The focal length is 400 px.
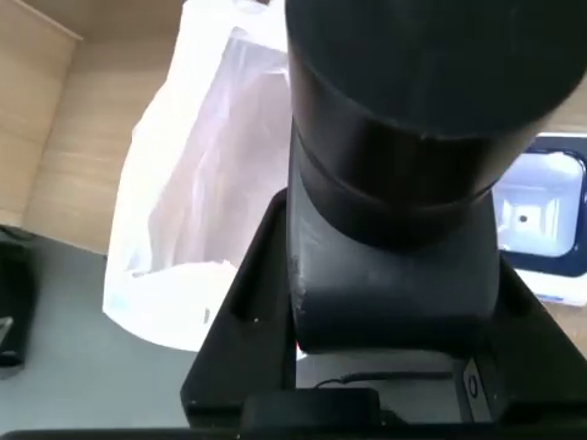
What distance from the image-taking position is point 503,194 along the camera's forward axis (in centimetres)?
27.3

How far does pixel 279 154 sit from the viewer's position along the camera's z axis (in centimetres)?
44.1

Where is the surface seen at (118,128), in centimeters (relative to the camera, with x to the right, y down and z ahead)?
(-21.9, -11.5, 51.8)

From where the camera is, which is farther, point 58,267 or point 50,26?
point 58,267

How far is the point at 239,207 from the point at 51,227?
27.6cm

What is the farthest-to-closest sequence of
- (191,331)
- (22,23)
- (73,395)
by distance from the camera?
(73,395)
(22,23)
(191,331)

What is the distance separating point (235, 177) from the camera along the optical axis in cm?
45.9

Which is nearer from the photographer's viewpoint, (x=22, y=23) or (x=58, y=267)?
(x=22, y=23)

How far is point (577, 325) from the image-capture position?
239 mm

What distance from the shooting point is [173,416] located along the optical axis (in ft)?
3.75

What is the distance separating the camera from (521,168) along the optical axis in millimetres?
269

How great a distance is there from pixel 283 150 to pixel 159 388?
1.00 m

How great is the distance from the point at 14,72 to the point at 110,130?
214 millimetres

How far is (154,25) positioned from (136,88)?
0.284 feet

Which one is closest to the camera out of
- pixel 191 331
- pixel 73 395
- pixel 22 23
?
pixel 191 331

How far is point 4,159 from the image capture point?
62.1 centimetres

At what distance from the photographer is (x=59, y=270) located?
58.48 inches

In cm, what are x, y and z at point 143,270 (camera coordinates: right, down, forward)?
(-14.3, 4.8, 39.5)

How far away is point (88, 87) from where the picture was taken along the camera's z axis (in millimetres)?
567

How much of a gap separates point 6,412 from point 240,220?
5.134 feet

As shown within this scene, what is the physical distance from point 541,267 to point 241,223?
0.977ft

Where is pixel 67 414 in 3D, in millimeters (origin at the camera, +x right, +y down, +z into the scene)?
(-724, 631, 1343)

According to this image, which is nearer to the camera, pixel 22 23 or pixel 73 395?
pixel 22 23
